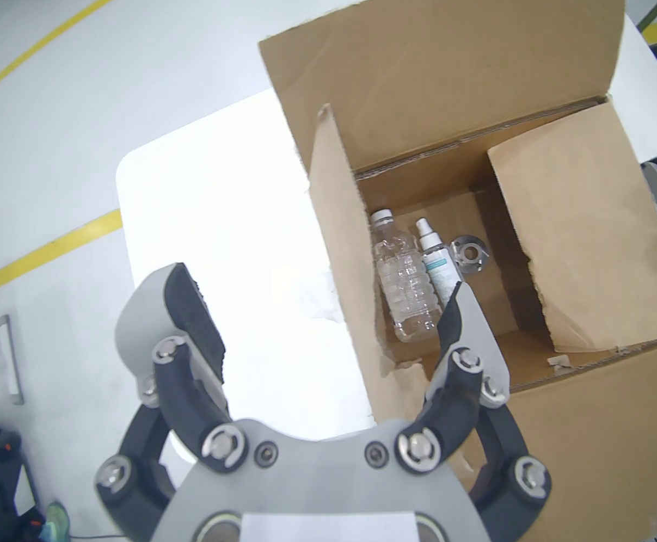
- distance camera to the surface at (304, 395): 40.7 cm
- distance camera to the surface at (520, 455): 6.7 cm
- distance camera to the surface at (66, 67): 133.5 cm
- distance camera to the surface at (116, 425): 108.6 cm
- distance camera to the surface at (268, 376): 41.7 cm
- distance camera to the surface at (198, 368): 7.9 cm
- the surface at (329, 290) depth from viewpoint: 41.4 cm
